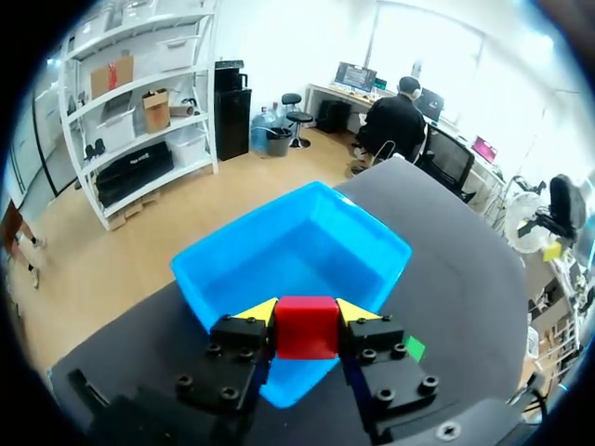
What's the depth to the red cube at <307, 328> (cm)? Roughly 9.2 cm from the viewpoint.
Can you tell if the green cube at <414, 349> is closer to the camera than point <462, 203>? yes
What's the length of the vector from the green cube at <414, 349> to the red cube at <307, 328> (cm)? approx 17.4 cm
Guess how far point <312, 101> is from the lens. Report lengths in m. 2.243 m or so.
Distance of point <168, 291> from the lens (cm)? Point <168, 291> sits about 20.1 cm away.
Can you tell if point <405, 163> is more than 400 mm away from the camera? yes
